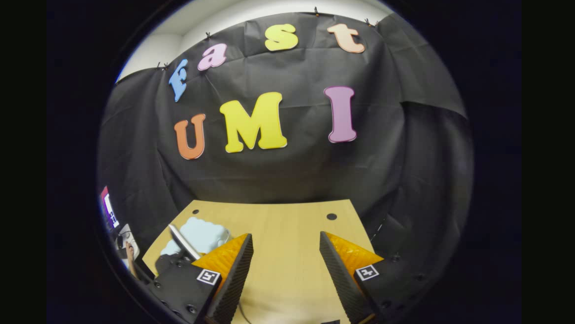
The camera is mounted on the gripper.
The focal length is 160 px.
What's the z-distance of the creased cloth wall seen at (274,170) from the camera? I need it in meters. No need to be exact.
Answer:
0.89 metres
How far does the spot at (193,142) lie from the point of view of this shot? I need it in meters. No need to be exact.
Answer:
0.86 metres
the depth at the spot at (176,91)? I need it in meters. No need to be exact.
Answer:
0.76 metres
